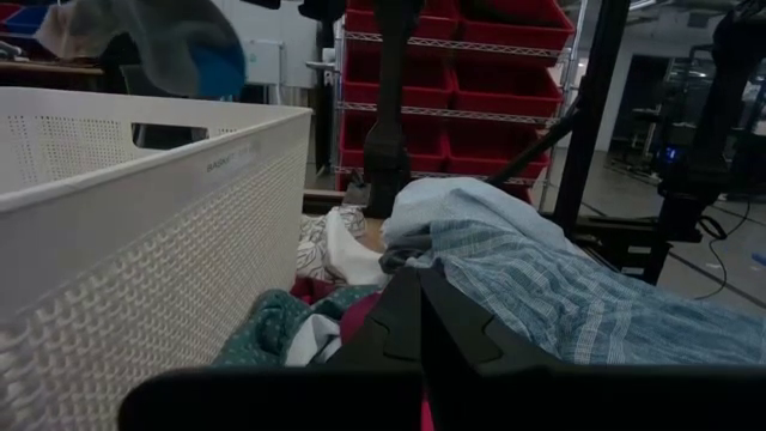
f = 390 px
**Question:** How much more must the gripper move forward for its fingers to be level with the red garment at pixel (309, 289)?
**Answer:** 24.9 cm.

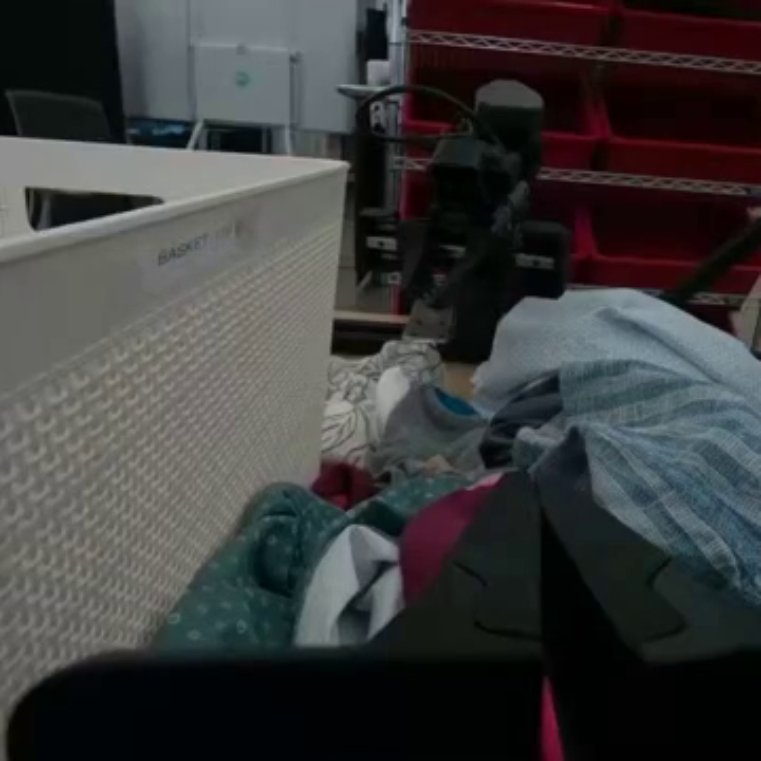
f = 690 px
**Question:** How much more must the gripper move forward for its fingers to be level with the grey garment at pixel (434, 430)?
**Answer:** 31.4 cm.

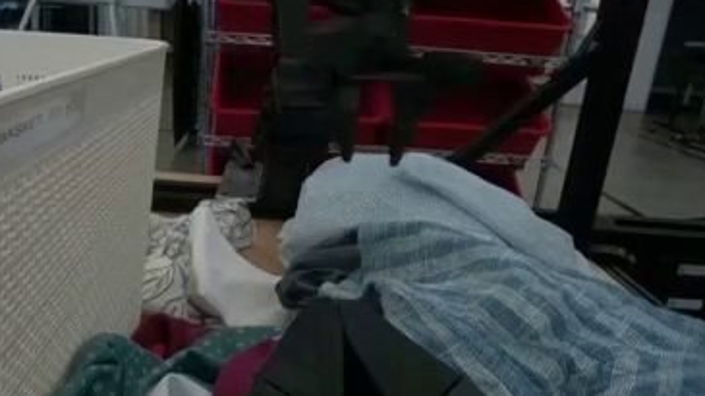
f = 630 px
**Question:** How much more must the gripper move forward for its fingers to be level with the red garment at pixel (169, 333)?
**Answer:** 24.8 cm.

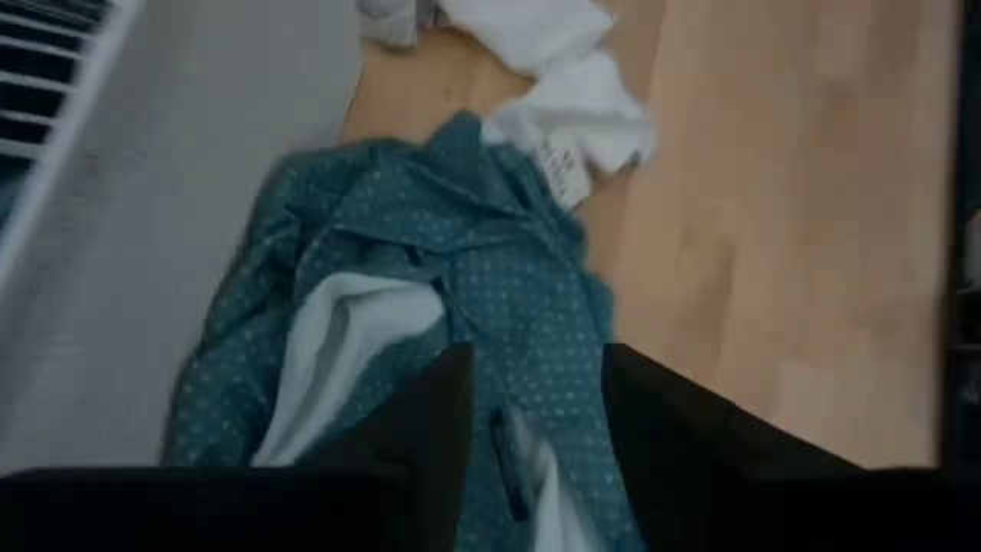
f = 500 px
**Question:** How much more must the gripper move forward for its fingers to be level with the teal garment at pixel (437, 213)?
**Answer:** 15.4 cm.

